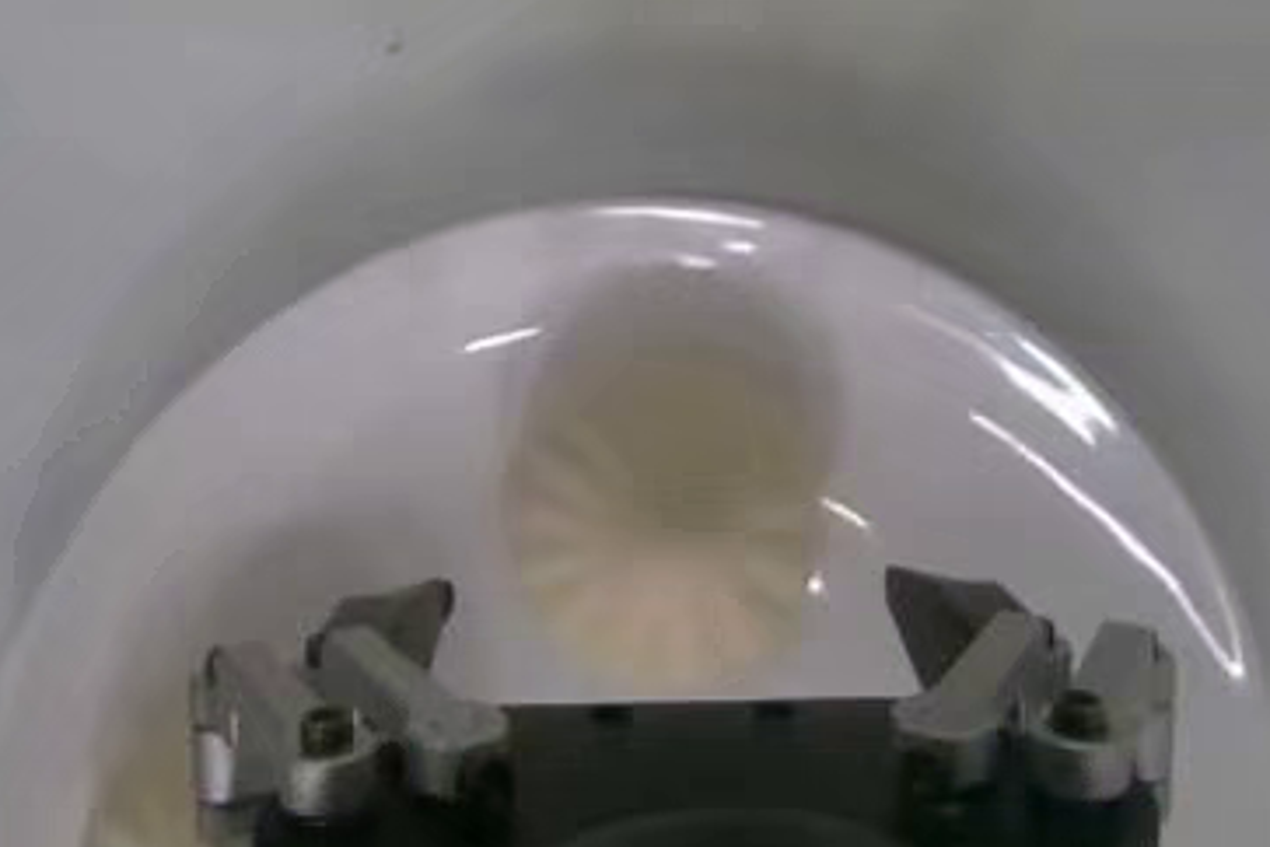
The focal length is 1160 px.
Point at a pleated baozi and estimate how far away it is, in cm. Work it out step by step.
Pixel: (669, 502)
Edge pixels: (509, 467), (822, 492)
Size in pixels = √((822 − 509)² + (492 − 467)²) = 314 px
Actual size ≈ 7.5 cm
Depth = focal length × actual size ÷ size in pixels = 1160 × 7.5 ÷ 314 = 27.7 cm
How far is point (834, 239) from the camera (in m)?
0.278
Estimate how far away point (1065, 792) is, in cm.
15.3
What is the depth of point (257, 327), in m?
0.298
